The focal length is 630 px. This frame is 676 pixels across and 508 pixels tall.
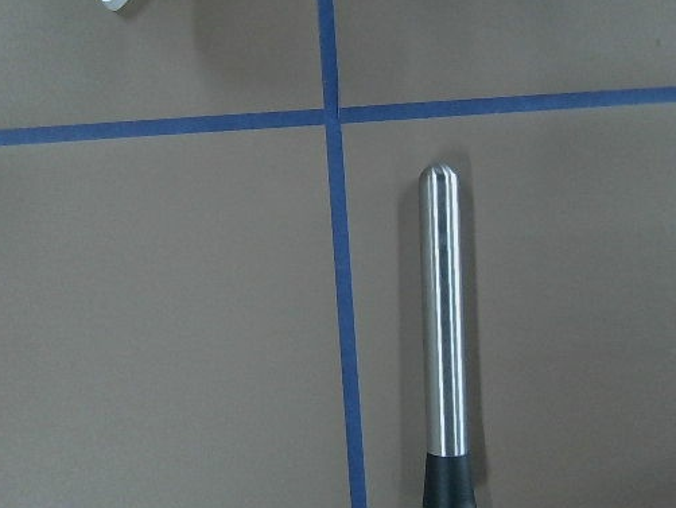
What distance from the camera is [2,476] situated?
0.38m

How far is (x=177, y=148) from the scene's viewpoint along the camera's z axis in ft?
1.27

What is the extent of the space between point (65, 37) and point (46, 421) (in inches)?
9.34

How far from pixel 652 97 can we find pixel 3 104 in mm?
402

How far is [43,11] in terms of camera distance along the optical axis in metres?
0.39

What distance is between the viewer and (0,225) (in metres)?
0.39

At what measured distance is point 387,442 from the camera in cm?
39.0

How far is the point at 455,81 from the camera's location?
1.290ft

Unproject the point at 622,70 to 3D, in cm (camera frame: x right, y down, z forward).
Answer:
(17.7, -11.4, 39.6)

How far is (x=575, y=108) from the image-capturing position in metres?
0.40

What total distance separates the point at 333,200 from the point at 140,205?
0.12 m

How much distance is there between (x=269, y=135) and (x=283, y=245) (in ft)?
0.23

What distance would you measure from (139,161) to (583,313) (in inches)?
11.52

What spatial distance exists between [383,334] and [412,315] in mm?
22

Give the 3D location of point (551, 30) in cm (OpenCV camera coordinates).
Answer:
(13.2, -13.8, 39.5)

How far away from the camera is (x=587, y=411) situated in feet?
1.29

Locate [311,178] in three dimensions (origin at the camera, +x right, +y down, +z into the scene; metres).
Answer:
(-0.016, -0.047, 0.390)

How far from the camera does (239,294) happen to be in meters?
0.39
